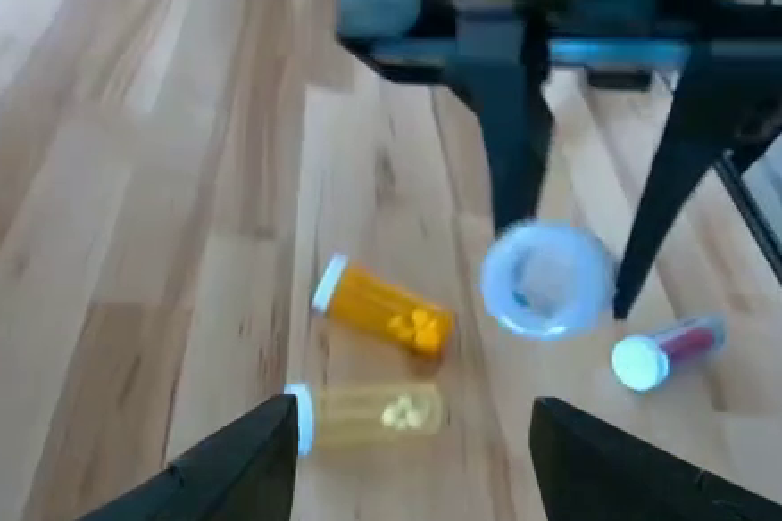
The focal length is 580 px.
Operator: How far across, left or right, is the white cap at (641, 363) from the jaws?
Robot: Probably 12.0 centimetres to the right.
Operator: Moving forward 7 centimetres along where it's aimed, does the hand stay short of the small bottle at (352, 416)?
Robot: Yes.
Operator: Operator question: is the small bottle at (352, 416) on the right of the gripper?
Robot: No.
